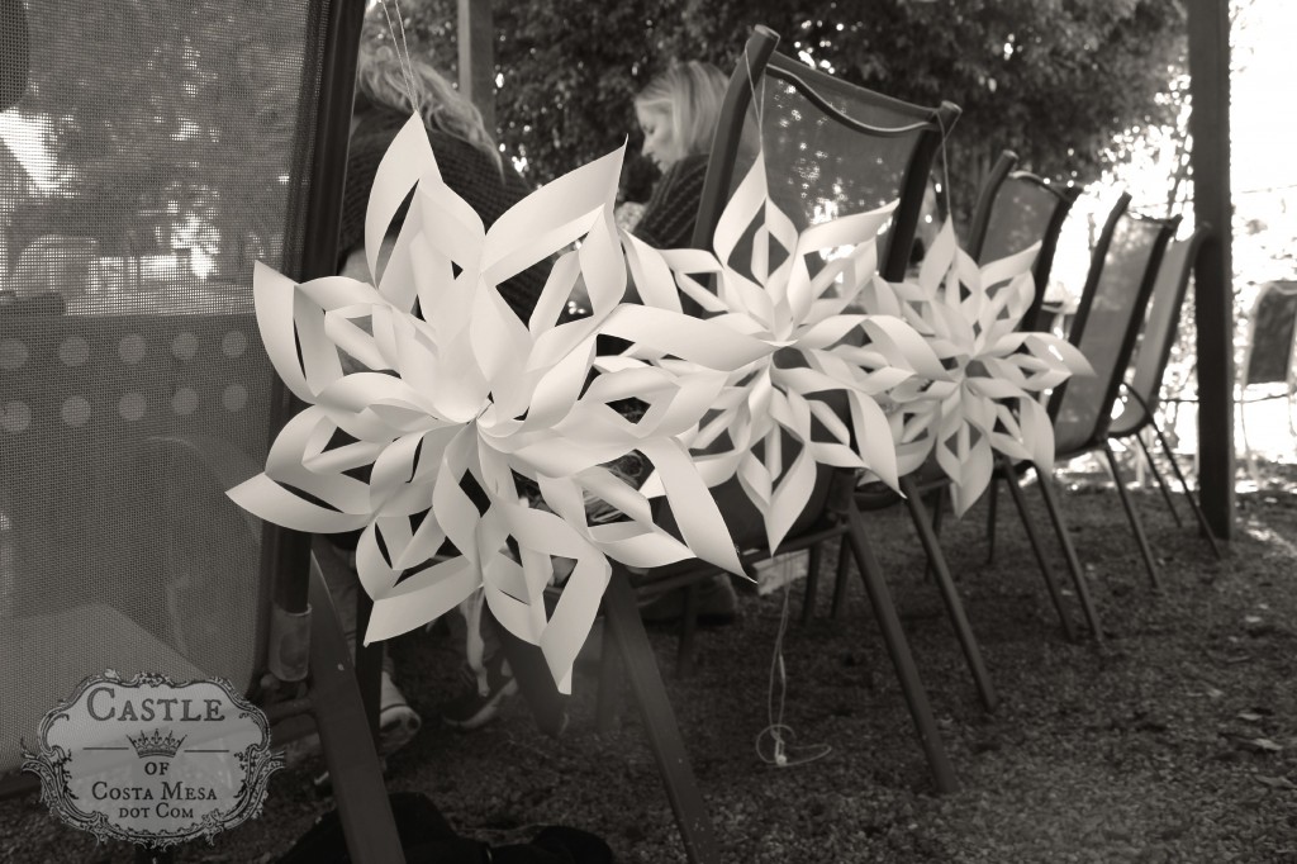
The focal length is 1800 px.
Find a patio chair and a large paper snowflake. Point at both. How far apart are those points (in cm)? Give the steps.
Patio chair: pixel (817, 193), depth: about 218.1 cm
Large paper snowflake: pixel (487, 409), depth: about 139.7 cm
Difference across the image: about 42.8 cm
Depth difference = 218.1 - 139.7 = 78.4 cm
Total distance = sqrt(difference across the image^2 + depth difference^2) = sqrt(42.8^2 + 78.4^2) = 89.3 cm
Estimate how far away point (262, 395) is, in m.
1.539
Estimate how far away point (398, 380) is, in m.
1.397
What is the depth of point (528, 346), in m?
1.394
